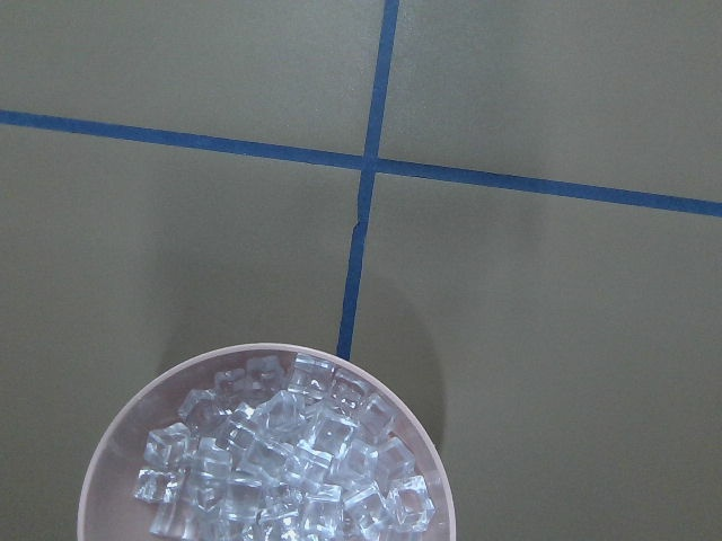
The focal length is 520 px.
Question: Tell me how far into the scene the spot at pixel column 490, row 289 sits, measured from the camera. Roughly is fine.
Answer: roughly 37 centimetres

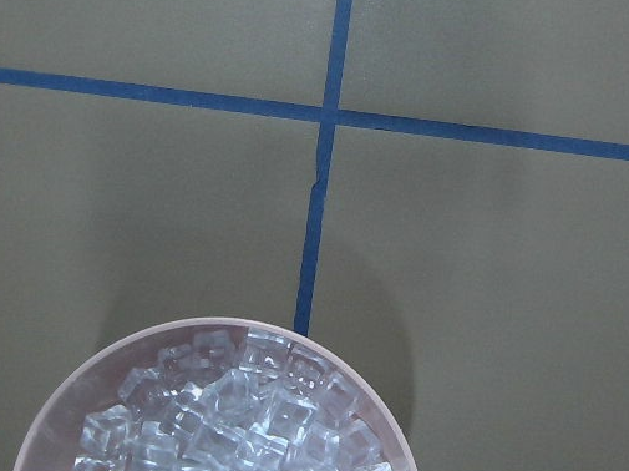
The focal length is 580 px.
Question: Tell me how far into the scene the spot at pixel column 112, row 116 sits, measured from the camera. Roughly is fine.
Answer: roughly 38 centimetres

